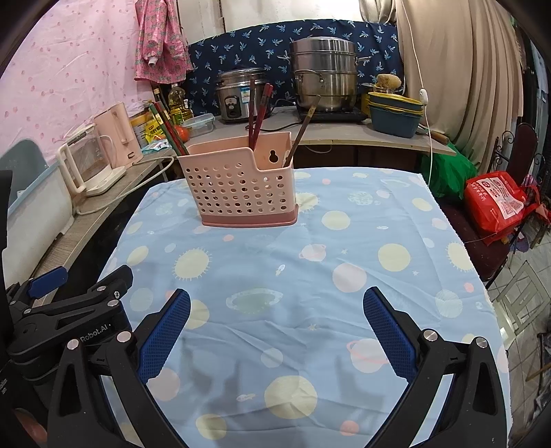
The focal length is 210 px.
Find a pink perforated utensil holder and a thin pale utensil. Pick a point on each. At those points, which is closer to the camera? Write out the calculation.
Pink perforated utensil holder: at (240, 187), depth ≈ 33.1 cm
Thin pale utensil: at (307, 120), depth ≈ 29.3 cm
Compare the depths: 29.3 < 33.1
Closer: thin pale utensil
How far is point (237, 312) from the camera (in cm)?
25.7
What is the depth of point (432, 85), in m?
0.672
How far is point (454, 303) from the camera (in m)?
0.207
